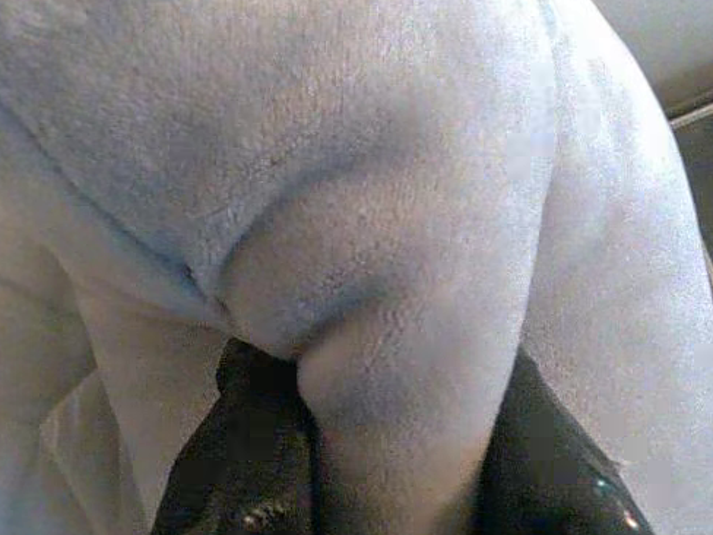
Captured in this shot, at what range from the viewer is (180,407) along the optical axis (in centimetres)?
10.1

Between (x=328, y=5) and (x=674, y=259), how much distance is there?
0.307 feet

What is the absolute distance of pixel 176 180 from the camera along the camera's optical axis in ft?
0.196

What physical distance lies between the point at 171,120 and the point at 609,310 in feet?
0.281

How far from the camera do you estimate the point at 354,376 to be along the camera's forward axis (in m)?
0.063

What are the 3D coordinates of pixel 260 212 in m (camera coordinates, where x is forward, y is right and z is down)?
(0.062, -0.010, -0.006)

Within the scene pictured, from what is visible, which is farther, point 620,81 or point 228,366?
point 620,81

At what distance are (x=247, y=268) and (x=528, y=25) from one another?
4.6 cm

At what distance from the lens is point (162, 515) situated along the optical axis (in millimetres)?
60

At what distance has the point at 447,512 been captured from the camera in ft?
0.211

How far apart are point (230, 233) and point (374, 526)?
35 mm

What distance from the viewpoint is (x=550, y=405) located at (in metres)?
0.067

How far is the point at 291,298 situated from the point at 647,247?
84mm

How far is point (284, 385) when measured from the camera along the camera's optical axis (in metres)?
0.067

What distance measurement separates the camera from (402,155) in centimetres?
6.2

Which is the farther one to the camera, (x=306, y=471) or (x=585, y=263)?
(x=585, y=263)

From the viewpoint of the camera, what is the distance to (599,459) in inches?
2.47

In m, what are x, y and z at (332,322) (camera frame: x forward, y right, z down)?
(0.063, -0.003, 0.006)

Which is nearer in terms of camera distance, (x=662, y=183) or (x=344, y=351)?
(x=344, y=351)

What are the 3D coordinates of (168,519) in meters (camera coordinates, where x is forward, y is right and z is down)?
(0.059, -0.019, 0.026)
